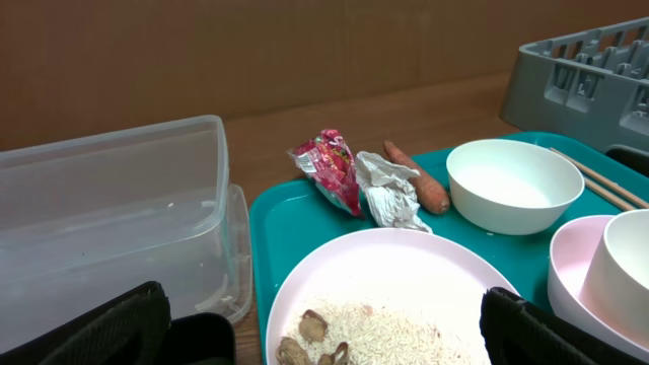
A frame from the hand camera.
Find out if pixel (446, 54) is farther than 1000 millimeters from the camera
No.
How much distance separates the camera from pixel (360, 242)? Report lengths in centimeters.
Estimated at 29.8 centimeters.
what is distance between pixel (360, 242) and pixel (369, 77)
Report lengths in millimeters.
Approximately 404 millimeters.
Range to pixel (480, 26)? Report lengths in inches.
Roughly 23.8 inches from the viewpoint.
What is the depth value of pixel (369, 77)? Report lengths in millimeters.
Its depth is about 611 millimeters.
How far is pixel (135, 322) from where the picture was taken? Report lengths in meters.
Maybe 0.080 meters.
